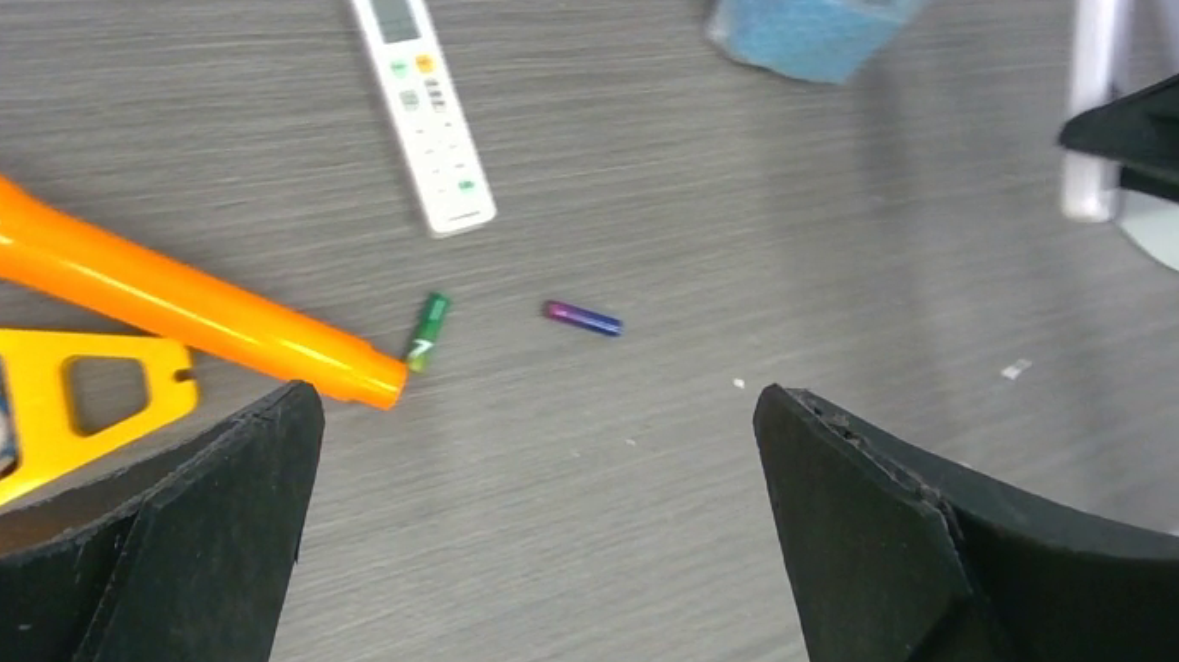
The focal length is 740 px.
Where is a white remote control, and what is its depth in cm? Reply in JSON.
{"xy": [408, 60], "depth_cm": 39.0}
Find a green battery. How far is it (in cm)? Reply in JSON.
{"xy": [432, 313], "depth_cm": 38.6}
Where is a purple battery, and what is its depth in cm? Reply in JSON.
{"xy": [568, 313], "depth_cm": 41.2}
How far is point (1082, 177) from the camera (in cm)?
37.1
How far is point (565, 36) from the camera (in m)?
0.45
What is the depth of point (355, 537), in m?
0.37
